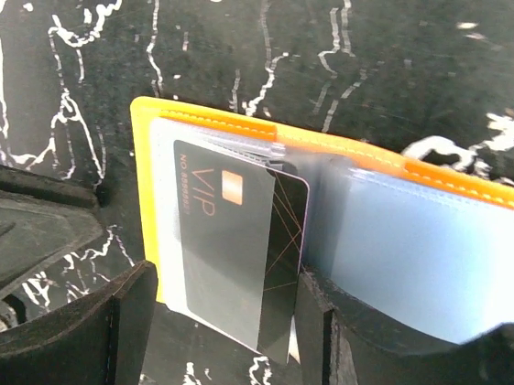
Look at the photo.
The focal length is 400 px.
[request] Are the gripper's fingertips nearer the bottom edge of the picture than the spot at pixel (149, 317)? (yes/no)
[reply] No.
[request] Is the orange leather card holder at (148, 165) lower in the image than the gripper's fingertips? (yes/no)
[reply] No.
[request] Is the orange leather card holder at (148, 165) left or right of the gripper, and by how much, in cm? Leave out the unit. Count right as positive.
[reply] -2.9
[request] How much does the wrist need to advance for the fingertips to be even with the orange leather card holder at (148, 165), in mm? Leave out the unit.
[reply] 39
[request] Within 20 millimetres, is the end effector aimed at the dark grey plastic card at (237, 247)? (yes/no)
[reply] Yes.
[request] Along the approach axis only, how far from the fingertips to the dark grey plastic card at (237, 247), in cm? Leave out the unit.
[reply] 0.6
